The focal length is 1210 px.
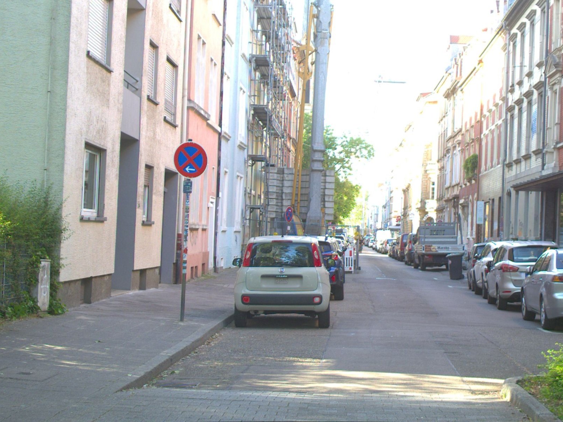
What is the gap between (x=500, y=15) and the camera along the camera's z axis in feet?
214

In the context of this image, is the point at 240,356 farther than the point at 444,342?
No

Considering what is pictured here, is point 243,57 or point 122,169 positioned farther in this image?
point 243,57

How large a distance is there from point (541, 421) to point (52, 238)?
10.3 m

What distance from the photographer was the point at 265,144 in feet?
189

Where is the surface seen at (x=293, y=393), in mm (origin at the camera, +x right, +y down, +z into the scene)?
(125, 1829, 12179)

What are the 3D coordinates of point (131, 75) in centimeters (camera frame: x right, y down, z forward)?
(-291, -261, 2343)

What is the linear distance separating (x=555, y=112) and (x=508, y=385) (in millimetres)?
35085

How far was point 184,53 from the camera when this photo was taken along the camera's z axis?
30.2m

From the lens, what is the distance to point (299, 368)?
14.3 m

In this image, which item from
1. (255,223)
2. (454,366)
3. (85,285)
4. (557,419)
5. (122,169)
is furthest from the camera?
(255,223)

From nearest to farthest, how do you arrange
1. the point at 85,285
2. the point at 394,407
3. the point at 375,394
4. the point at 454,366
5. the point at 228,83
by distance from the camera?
the point at 394,407
the point at 375,394
the point at 454,366
the point at 85,285
the point at 228,83

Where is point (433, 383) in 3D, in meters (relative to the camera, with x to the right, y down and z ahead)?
(1.64, 1.84, 12.96)

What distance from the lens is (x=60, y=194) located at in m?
19.0

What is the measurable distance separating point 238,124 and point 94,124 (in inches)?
938

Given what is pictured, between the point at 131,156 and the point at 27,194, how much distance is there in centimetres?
478

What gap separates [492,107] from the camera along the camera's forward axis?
70617mm

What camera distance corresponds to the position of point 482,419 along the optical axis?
1012 cm

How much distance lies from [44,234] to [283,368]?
16.9 ft

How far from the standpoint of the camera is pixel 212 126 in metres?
35.1

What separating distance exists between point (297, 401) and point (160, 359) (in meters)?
2.89

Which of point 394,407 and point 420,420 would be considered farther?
point 394,407

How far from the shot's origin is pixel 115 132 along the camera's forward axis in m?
22.1
